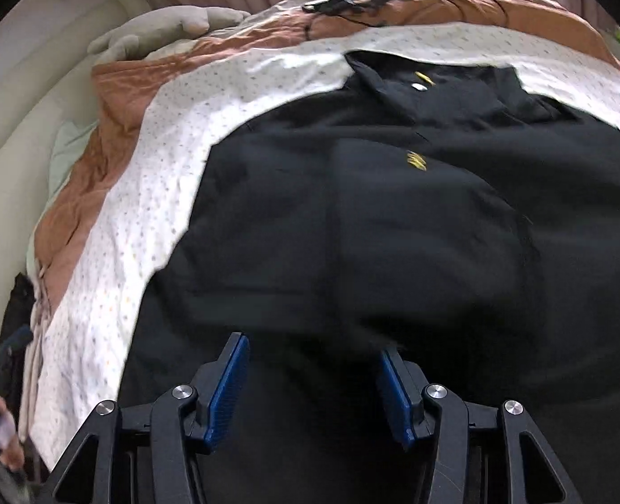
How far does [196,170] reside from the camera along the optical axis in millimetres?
391

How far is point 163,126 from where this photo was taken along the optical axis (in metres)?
0.528

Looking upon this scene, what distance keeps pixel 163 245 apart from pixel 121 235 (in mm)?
147

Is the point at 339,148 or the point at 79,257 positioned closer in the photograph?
the point at 339,148

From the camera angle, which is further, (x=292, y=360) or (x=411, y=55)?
(x=411, y=55)

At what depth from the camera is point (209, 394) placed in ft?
0.241

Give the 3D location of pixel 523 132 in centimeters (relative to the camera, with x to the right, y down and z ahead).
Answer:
(19.6, -11.4, 18.1)

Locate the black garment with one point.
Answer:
(394, 238)

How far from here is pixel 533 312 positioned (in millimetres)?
131

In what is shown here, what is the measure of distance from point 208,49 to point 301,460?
78.6 centimetres

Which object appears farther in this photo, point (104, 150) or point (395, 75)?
point (104, 150)

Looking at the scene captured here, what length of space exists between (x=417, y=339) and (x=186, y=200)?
1.104 feet

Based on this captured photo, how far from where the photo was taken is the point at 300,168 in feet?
0.891

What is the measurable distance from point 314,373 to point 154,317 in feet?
0.576

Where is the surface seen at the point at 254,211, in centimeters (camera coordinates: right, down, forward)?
(-5.3, -3.8, 25.7)

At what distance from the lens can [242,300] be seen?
0.711 ft

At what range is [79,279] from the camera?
1.302 feet

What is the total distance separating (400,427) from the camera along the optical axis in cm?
6.6
